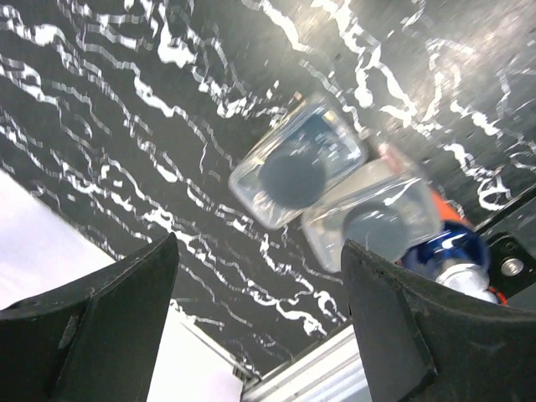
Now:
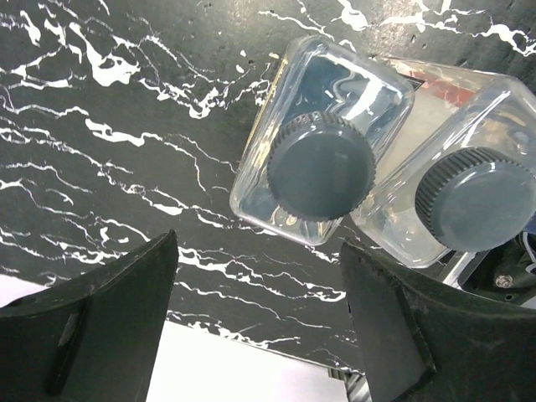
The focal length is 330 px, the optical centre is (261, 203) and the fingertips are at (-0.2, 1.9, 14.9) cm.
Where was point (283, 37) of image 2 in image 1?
[310, 85]
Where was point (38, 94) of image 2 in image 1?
[109, 42]
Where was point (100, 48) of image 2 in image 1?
[174, 31]
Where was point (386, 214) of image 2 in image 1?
[324, 225]
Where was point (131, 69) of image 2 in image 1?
[189, 57]
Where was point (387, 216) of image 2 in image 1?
[324, 227]
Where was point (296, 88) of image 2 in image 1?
[300, 125]
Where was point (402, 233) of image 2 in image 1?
[328, 242]
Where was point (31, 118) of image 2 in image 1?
[93, 56]
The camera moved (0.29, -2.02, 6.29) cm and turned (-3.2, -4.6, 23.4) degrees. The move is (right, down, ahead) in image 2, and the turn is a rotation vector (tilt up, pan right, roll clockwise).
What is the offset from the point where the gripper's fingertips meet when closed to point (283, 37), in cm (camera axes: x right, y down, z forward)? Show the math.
Match in image 1: (310, 85)
Lens distortion: small, but there's too little parallax to triangulate reliably
Estimated depth ≈ 24.7 cm
Right of the camera = (x - centre x) · depth / focal length = (283 - 261) · 24.7 / 330 = 1.6 cm
Down from the camera = (y - centre y) · depth / focal length = (37 - 203) · 24.7 / 330 = -12.4 cm
From the fingertips = (right, down, depth) - fingertips = (1.6, -12.4, 24.7) - (-0.2, 1.9, 14.9) = (1.8, -14.3, 9.8) cm
Between the fingers? no
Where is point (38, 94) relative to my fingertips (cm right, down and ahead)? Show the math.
Match in image 1: (109, 42)
Lens distortion: small
With the camera's turn undone = (109, 42) rotated by (3.2, 4.6, -23.4) degrees = (83, 94)
Parallax in x = 83 - 38 = 45 px
Pixels from centre = 83 - 261 = -178 px
Depth = (focal length · move right - pixels from centre · move ahead) / parallax = (330 · 0.29 - (-178) · 6.29) / 45 = (95.7 - (-1119.62)) / 45 = 1215.32 / 45 = 27.0 cm
Right of the camera ≈ -18.5 cm
Down from the camera ≈ -9.1 cm
From the fingertips = (right, down, depth) - fingertips = (-18.5, -9.1, 27.0) - (-0.2, 1.9, 14.9) = (-18.3, -11.0, 12.1) cm
Between the fingers? no
